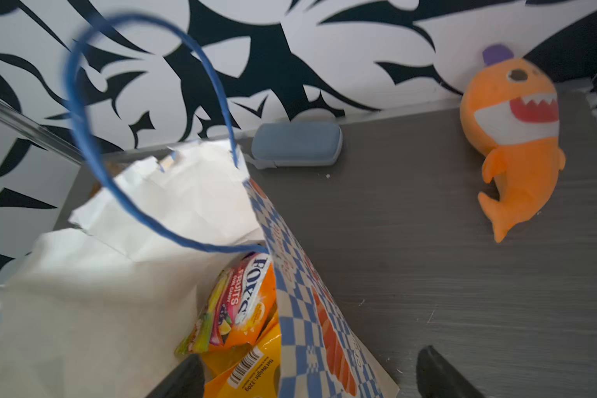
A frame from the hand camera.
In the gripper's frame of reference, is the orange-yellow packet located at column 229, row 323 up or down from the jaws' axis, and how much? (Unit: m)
It's 0.160m down.
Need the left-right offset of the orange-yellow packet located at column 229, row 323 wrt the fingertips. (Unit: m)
Just about 0.100m left.
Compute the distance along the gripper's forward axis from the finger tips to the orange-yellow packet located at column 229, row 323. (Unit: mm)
Roughly 156mm ahead of the tips.
